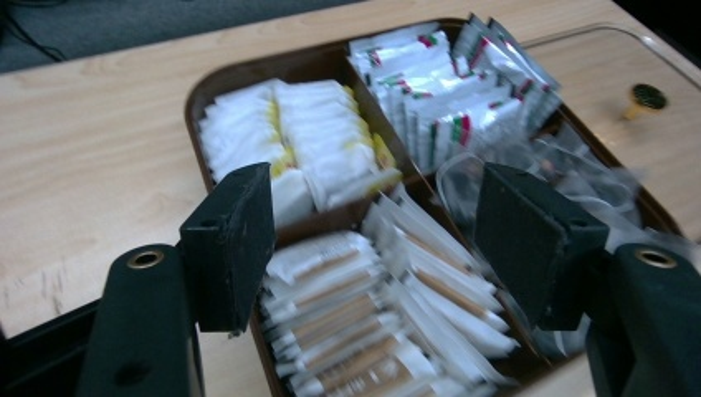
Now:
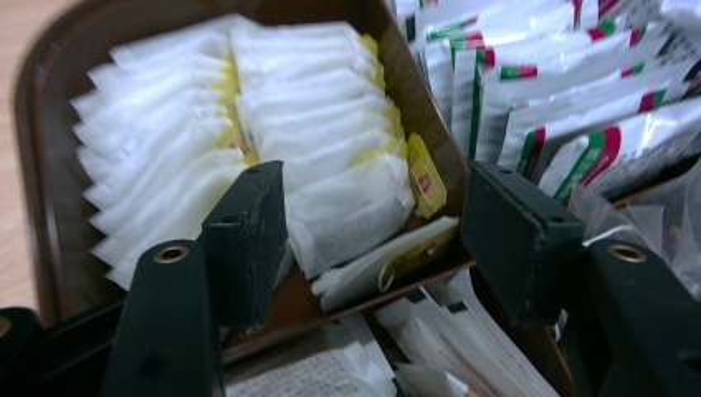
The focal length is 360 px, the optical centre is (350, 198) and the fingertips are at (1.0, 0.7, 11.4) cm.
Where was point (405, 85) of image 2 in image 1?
[369, 110]
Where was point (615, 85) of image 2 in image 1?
[472, 99]
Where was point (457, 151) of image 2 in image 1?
[400, 141]
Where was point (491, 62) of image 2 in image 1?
[409, 91]
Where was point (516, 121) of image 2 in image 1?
[421, 117]
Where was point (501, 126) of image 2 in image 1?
[416, 122]
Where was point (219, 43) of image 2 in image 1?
[267, 93]
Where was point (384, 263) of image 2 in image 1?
[362, 191]
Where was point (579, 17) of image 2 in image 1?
[457, 69]
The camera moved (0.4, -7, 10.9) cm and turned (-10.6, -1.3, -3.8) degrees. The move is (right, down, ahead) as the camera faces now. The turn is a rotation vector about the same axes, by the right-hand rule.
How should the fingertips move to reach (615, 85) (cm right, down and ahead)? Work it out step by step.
Match in image 1: (472, 99)
Lens distortion: small
Corrected for the turn = (472, 99) rotated by (10.6, 1.3, 3.8) degrees = (499, 31)
Parallax in x = 499 - 615 = -116 px
Pixels from centre = 499 - 350 = 149 px
Depth = (focal length × move right - pixels from centre × move ahead) / parallax = (360 × 0.4 - 149 × 10.9) / (-116) = (144 - 1624.1) / (-116) = -1480.1 / (-116) = 12.8 cm
Right of the camera = (x - centre x) × depth / focal length = (615 - 350) × 12.8 / 360 = 9.4 cm
Down from the camera = (y - centre y) × depth / focal length = (85 - 198) × 12.8 / 360 = -4.0 cm
Offset = (right, down, depth) - fingertips = (9.4, -4.0, 12.8) - (1.0, 0.7, 11.4) = (8.4, -4.7, 1.4) cm
Between the fingers? no
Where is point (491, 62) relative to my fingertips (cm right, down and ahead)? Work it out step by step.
Match in image 1: (409, 91)
Lens distortion: small
Corrected for the turn = (409, 91) rotated by (10.6, 1.3, 3.8) degrees = (432, 18)
Parallax in x = 432 - 491 = -59 px
Pixels from centre = 432 - 350 = 82 px
Depth = (focal length × move right - pixels from centre × move ahead) / parallax = (360 × 0.4 - 82 × 10.9) / (-59) = (144 - 893.8) / (-59) = -749.8 / (-59) = 12.7 cm
Right of the camera = (x - centre x) × depth / focal length = (491 - 350) × 12.7 / 360 = 5.0 cm
Down from the camera = (y - centre y) × depth / focal length = (62 - 198) × 12.7 / 360 = -4.8 cm
Offset = (right, down, depth) - fingertips = (5.0, -4.8, 12.7) - (1.0, 0.7, 11.4) = (4.0, -5.5, 1.3) cm
Between the fingers? no
